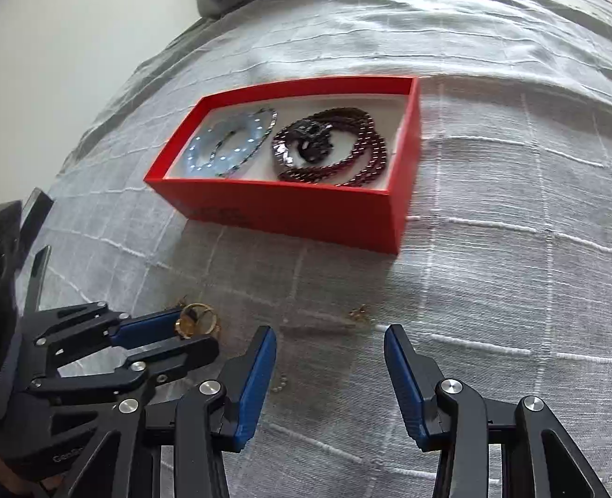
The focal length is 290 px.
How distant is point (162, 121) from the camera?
0.364 metres

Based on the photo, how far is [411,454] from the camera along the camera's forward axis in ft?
0.343

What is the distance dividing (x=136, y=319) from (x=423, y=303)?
0.164m

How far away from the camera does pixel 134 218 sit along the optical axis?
271 mm

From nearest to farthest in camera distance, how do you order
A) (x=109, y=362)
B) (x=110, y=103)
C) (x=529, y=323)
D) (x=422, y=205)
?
(x=529, y=323), (x=422, y=205), (x=109, y=362), (x=110, y=103)

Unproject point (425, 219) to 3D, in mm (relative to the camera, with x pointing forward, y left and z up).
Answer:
(157, -69, 17)

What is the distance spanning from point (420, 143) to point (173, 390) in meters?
0.238

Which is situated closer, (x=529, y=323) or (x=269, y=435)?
(x=529, y=323)

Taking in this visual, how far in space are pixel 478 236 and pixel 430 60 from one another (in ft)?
0.669

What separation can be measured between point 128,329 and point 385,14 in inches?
18.19

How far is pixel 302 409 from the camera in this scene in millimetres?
137

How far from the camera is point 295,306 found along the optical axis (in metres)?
0.162

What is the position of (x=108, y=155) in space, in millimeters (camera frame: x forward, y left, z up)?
(411, 359, 168)

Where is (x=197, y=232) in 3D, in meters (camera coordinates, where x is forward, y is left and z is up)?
(0.220, 0.087, 0.013)

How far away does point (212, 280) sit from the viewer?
192mm

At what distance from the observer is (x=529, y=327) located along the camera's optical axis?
0.110 m

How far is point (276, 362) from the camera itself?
153mm

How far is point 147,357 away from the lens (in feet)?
0.396

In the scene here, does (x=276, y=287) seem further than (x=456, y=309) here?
Yes

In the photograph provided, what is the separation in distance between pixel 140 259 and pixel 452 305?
25.3 centimetres

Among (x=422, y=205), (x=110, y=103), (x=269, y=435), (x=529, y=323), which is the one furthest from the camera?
(x=110, y=103)

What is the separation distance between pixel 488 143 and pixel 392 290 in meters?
0.127
